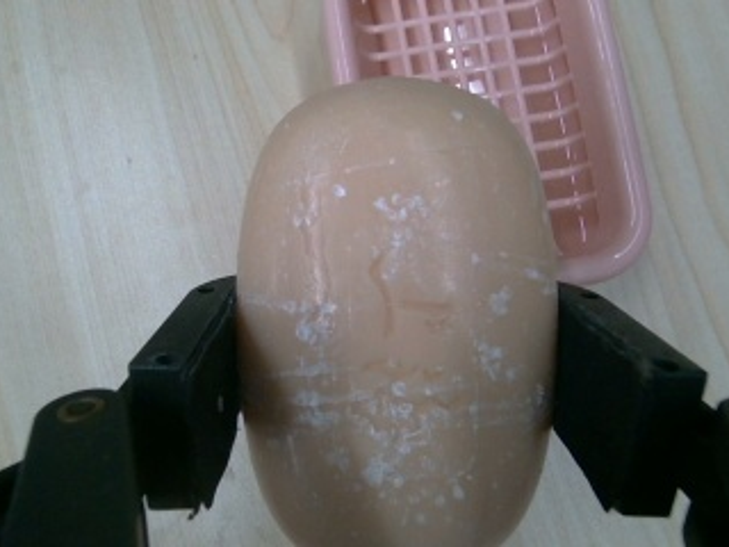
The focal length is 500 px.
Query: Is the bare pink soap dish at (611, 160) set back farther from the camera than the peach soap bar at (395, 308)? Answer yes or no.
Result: yes
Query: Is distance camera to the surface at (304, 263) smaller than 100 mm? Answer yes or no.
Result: yes
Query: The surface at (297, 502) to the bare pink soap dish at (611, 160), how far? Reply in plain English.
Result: ~134 mm
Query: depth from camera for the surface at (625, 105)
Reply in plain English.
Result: Roughly 152 mm from the viewpoint.
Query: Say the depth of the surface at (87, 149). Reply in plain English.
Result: I'd estimate 177 mm.
